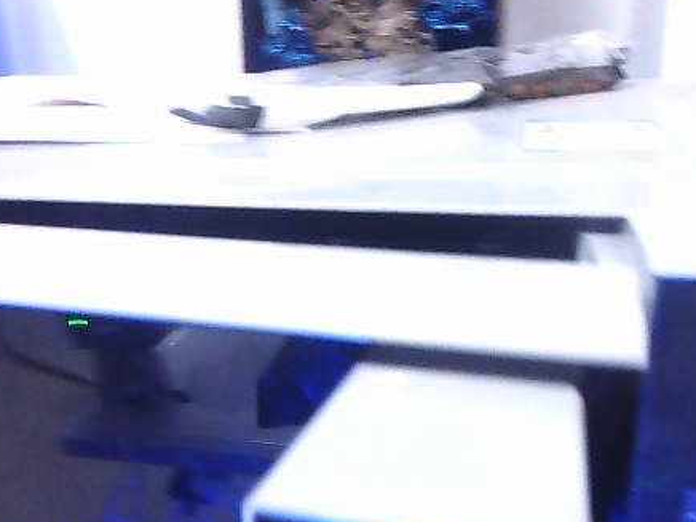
> Checking: how far is the point at (225,24) from my camera right now? No need to be exact. Spell it out.
Seventy-four centimetres.
> Estimate the distance from the camera to the point at (518,123). No need to be exact. Spell it out.
Twenty-six centimetres.
> Estimate the distance that separates the point at (518,123) and the point at (399,2). No need to be exact. Spell it out.
Thirty-six centimetres.
> depth of the point at (431,144)
No need to be exact. Spell it out.
Twenty-three centimetres.
> For the point at (695,110) and the point at (399,2), whose distance to the camera is larger?
The point at (399,2).
